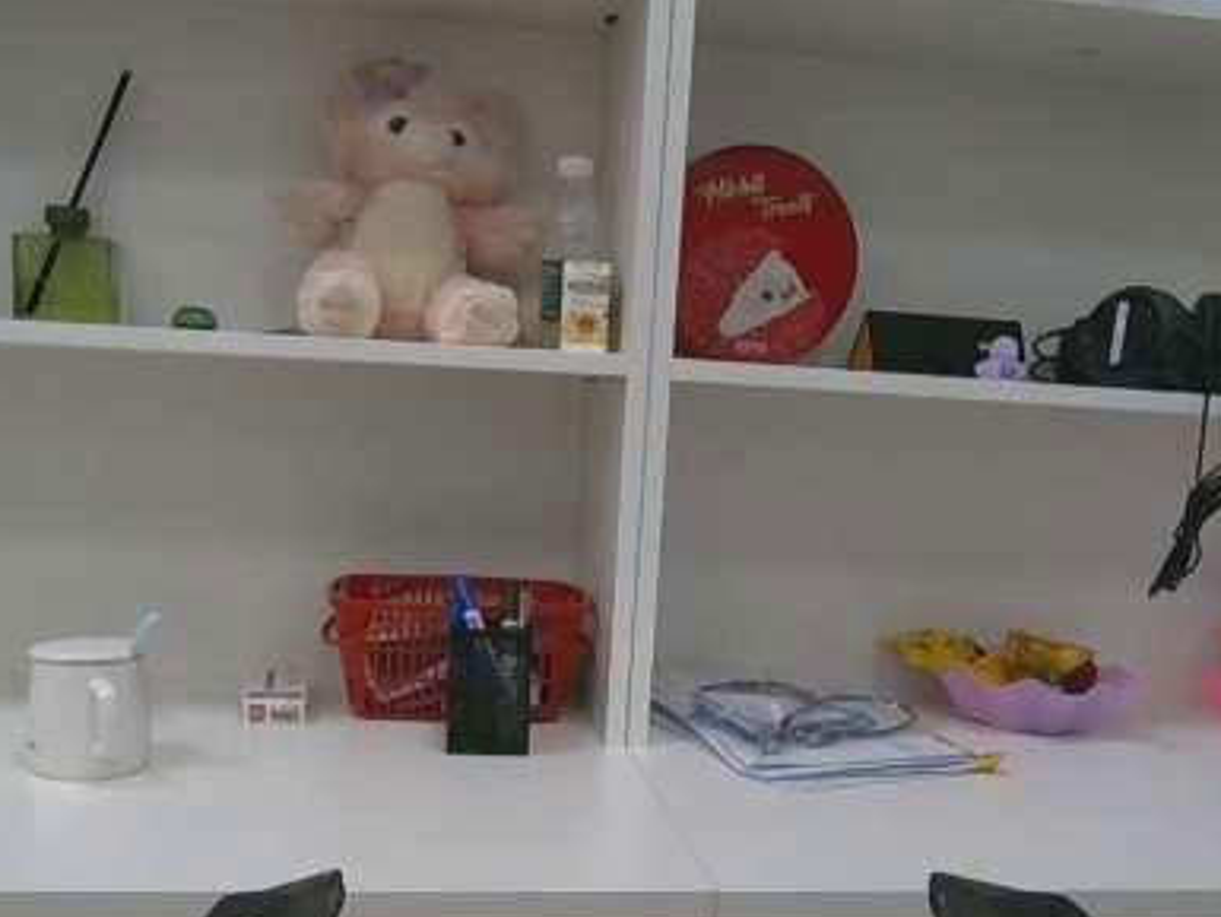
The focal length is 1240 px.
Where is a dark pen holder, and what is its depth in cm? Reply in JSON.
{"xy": [489, 658], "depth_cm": 105.7}
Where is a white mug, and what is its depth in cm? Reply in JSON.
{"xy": [90, 683], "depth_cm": 92.6}
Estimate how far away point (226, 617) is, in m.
1.29
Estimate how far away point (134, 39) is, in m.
1.18
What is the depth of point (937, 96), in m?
1.29
